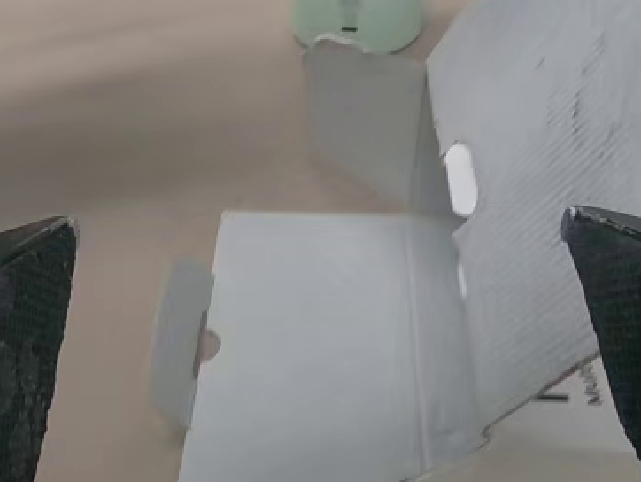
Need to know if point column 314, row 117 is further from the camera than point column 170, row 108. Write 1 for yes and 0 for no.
0
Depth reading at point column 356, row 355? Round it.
27 cm
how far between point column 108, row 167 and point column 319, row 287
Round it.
13 cm
